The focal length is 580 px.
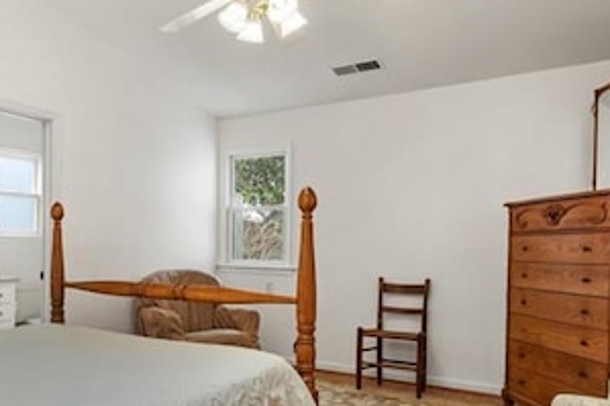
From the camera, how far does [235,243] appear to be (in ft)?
19.7

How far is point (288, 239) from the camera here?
228 inches

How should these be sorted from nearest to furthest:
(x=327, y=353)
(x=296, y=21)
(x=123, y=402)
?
(x=123, y=402)
(x=296, y=21)
(x=327, y=353)

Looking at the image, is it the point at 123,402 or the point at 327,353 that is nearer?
the point at 123,402

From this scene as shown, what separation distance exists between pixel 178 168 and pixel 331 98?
154 centimetres

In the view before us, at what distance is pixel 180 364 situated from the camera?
2.19 m

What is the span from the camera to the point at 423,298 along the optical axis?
510 centimetres

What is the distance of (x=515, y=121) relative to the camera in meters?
4.94

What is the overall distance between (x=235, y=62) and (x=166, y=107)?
81cm

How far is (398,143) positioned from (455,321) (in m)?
1.57

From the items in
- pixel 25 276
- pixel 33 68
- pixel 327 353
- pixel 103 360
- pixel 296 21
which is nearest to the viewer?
pixel 103 360

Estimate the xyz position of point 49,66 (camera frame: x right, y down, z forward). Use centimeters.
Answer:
(-185, -99, 395)

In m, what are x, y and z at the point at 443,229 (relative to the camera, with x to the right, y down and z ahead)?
(1.09, 0.23, 5.11)

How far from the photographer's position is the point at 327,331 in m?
5.44

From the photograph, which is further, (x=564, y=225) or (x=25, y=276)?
(x=25, y=276)

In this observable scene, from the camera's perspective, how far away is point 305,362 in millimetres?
2617

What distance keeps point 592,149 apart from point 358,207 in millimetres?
1778

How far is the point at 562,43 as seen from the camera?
174 inches

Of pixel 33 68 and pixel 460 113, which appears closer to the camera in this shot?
pixel 33 68

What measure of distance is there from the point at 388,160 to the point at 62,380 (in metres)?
3.95

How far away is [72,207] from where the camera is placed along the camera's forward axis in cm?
408

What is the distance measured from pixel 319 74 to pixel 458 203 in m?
1.55

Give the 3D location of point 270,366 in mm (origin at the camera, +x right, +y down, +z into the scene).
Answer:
(-152, 662, 2319)
